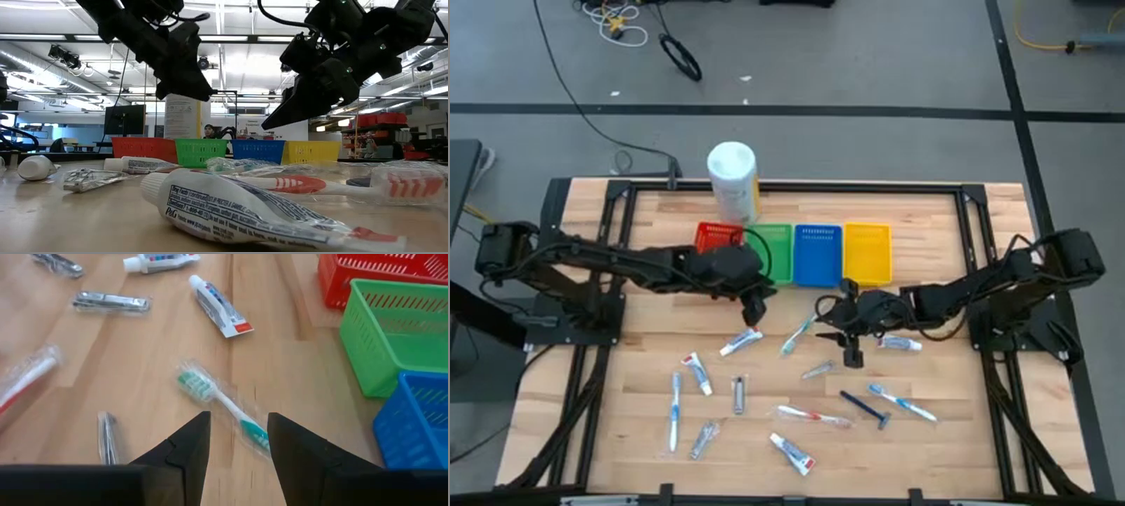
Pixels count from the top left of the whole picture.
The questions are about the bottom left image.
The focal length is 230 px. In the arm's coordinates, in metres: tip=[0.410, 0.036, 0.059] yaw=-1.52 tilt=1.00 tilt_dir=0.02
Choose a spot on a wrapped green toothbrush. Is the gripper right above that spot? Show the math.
Wrapped green toothbrush: pixel (222, 402)
Going straight down, the gripper lands at: (230, 464)
Offset right in the picture ≈ -0.006 m
Offset up in the picture ≈ 0.050 m
Picture right, in the arm's axes = (cos(yaw), sin(yaw)) = (cos(-1.52), sin(-1.52)) = (0.051, -0.999)
Picture up, in the arm's axes = (-sin(yaw), cos(yaw)) = (0.999, 0.051)
Move = offset right * picture right + offset up * picture up = -0.006 * (0.051, -0.999) + 0.050 * (0.999, 0.051) = (0.050, 0.009) m
Goal = tip + move = (0.410, 0.036) + (0.050, 0.009) = (0.460, 0.045) m
Length of the move = sqrt(0.050^2 + 0.009^2) = 0.051 m
Lined up (within 0.02 m)? 0.051 >= 0.02, so no
